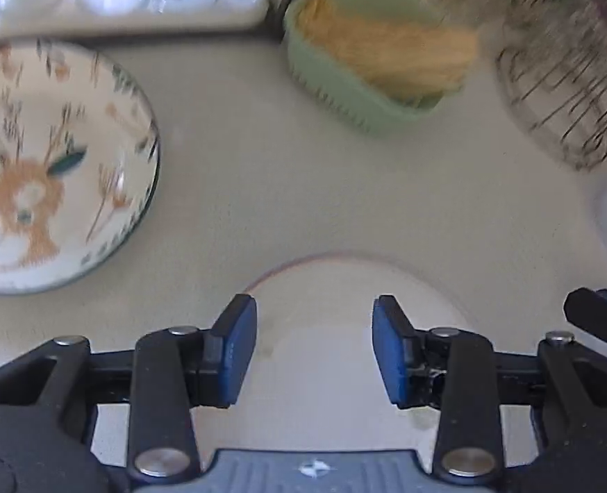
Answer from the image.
What is the distance between the camera and point (119,243)? 29.0 cm
Between point (376,470) and point (589,41), which is nearer the lens? Point (376,470)
Assess if point (85,298) is at a larger distance from the camera than point (299,117). Nope
Find the depth of point (17,8). 34.2 cm
how far apart point (376,470) and point (299,117) 36.3 cm
Estimate the camera's range to point (417,62). 36.9 cm
